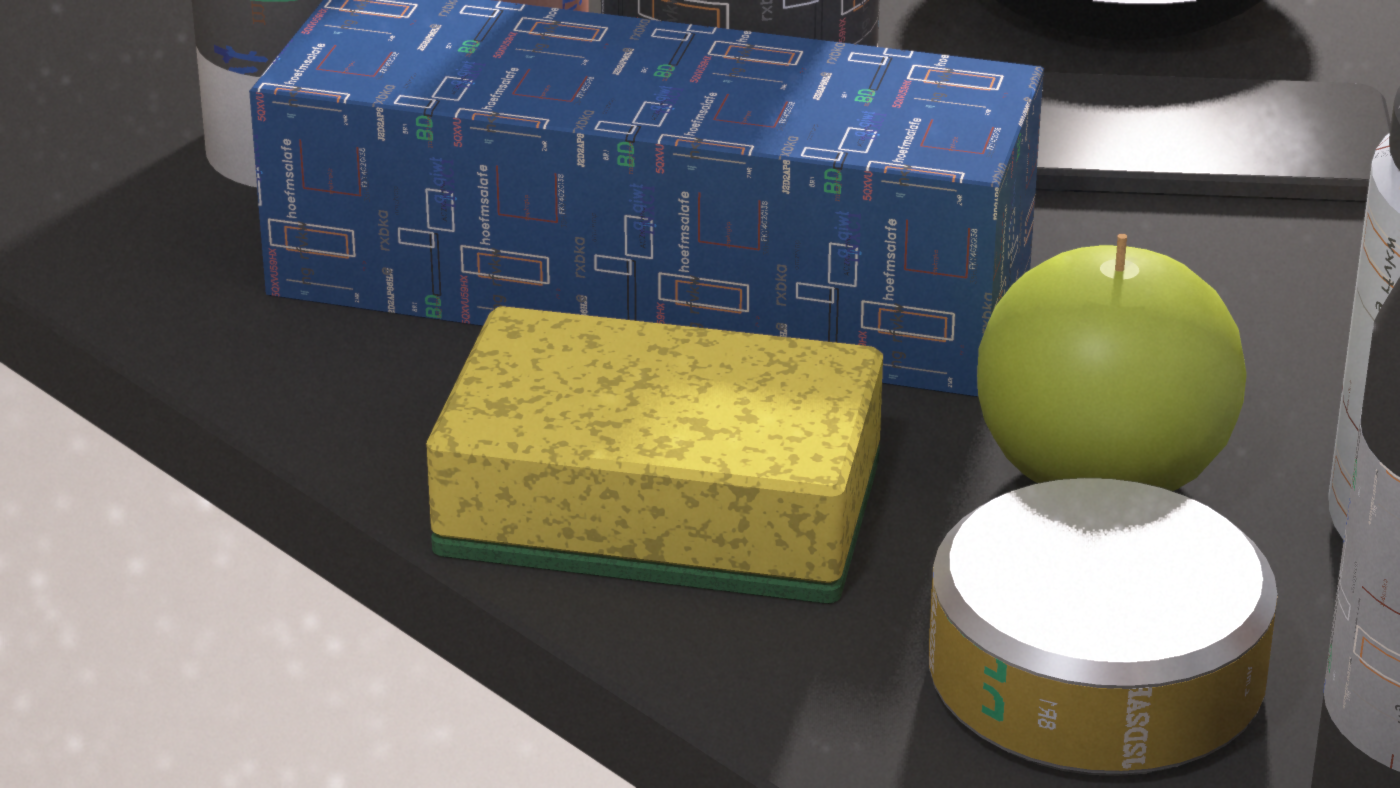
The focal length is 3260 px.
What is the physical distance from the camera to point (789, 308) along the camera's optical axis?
0.935 m

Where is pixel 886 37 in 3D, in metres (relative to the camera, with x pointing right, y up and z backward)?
(0.064, 0.123, -1.125)

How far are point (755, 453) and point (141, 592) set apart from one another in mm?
1386

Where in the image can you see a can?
[1101,626]

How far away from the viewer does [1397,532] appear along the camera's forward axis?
2.313ft

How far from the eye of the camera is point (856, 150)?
0.912 metres

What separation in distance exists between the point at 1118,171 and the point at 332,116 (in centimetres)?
25.5

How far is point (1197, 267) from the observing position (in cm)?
99.6

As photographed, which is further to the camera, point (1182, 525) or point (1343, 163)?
point (1343, 163)

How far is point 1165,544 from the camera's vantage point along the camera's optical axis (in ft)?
2.673

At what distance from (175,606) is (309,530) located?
1282 mm

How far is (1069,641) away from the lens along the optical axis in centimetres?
78.1

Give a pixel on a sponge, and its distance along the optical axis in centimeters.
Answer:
(658, 454), 84.4 centimeters

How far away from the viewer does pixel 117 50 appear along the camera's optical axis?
1.116m

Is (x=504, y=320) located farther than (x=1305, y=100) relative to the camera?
No

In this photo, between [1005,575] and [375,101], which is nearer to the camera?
[1005,575]

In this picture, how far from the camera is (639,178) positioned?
924 mm

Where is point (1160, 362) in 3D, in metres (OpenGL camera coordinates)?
(0.120, 0.008, -0.849)

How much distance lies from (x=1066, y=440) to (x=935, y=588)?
0.237ft
